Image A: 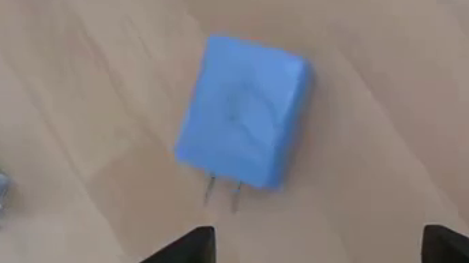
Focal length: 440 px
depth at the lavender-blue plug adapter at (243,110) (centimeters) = 18
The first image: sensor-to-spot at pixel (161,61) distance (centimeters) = 22
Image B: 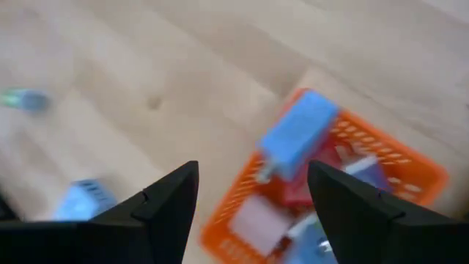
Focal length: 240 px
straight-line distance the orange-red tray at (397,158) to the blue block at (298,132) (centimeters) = 8
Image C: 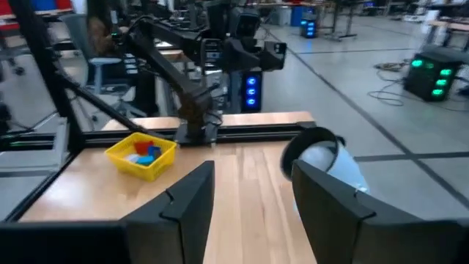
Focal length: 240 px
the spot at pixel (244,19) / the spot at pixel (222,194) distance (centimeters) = 38
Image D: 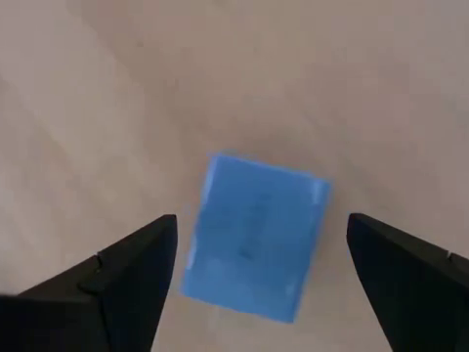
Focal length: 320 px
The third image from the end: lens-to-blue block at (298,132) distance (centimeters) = 16
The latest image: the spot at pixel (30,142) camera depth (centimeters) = 14
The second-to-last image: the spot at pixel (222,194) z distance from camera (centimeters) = 54
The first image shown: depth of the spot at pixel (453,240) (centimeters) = 9
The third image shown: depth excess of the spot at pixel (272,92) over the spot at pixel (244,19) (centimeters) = 278
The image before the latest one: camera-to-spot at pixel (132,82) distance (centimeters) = 201
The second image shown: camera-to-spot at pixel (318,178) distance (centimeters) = 10
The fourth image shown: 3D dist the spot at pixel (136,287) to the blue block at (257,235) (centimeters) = 5
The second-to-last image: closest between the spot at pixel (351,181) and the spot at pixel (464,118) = spot at pixel (351,181)
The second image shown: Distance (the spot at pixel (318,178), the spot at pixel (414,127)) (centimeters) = 17
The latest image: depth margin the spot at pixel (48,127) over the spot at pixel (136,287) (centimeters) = 7
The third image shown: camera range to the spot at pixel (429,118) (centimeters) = 254
